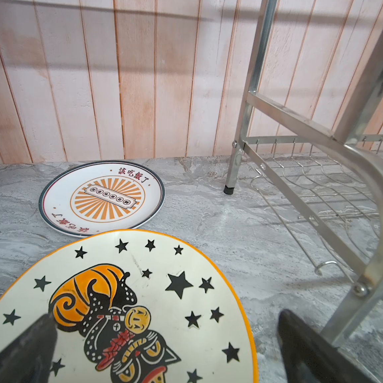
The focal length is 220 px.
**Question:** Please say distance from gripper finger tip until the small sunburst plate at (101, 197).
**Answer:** around 0.272 meters

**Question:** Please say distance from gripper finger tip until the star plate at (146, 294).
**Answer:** around 0.135 meters

